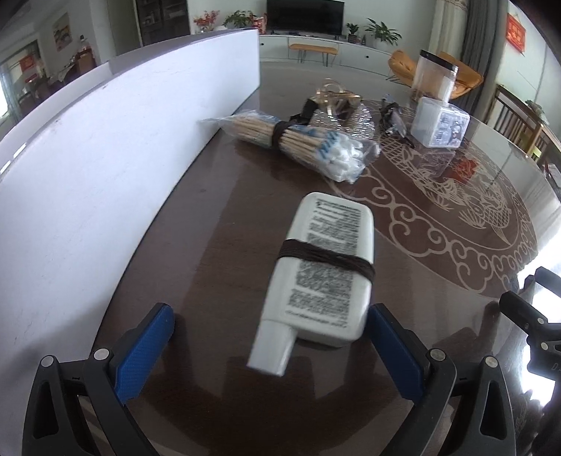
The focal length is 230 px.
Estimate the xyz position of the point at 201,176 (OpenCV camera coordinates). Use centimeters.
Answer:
(-6.3, -4.2, 17.4)

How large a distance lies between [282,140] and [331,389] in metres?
0.171

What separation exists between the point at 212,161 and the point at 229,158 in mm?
15

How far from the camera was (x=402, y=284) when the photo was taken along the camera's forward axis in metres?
0.124

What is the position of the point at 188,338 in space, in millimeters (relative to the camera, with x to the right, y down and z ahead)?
(-47, 57, 101)

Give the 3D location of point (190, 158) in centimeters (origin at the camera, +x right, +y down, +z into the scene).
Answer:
(-7.6, -6.1, 17.9)

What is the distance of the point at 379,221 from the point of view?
153mm

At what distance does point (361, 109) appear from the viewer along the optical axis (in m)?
0.188

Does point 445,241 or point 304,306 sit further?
point 445,241

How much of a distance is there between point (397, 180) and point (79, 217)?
22.9cm

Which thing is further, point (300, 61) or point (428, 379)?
point (300, 61)

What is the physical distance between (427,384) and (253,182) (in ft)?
0.535

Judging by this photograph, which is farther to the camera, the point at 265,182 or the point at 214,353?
the point at 265,182

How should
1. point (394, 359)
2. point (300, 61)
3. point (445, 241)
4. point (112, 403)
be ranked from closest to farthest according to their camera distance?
point (112, 403) < point (394, 359) < point (445, 241) < point (300, 61)

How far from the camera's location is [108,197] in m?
0.097

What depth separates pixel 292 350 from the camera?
3.98 inches

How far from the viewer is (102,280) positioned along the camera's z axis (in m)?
0.098

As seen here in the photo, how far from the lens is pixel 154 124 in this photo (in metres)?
0.120

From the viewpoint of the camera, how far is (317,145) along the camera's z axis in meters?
0.155

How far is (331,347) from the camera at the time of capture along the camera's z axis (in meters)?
0.102

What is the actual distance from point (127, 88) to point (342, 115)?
0.175 meters

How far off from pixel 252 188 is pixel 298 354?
0.387 ft

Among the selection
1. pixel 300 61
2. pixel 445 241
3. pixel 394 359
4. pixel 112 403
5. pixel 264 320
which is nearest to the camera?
pixel 112 403
